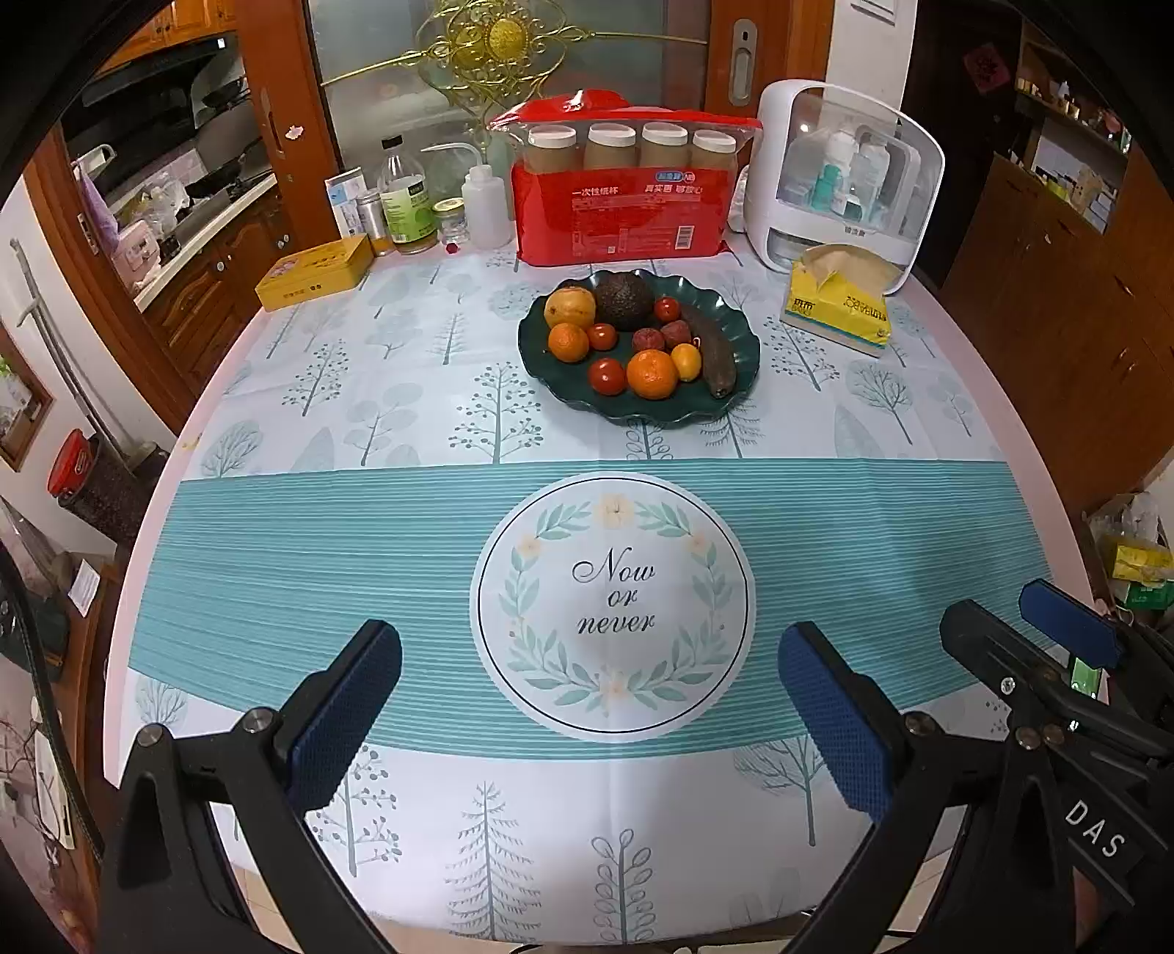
> Seen from the camera, is the motion left or right when the hand shifts sideways from where the dark avocado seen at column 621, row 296 is to where the yellow tissue pack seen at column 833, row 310 is?
Options: right | left
right
> Using only one horizontal arrow key, which one, left or right, walks a crosshair from the yellow tissue pack onto the dark avocado?
Options: right | left
left
